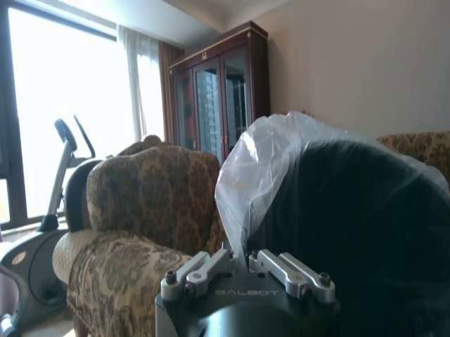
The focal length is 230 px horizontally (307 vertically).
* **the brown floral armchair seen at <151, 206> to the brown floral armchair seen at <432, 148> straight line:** 217 cm
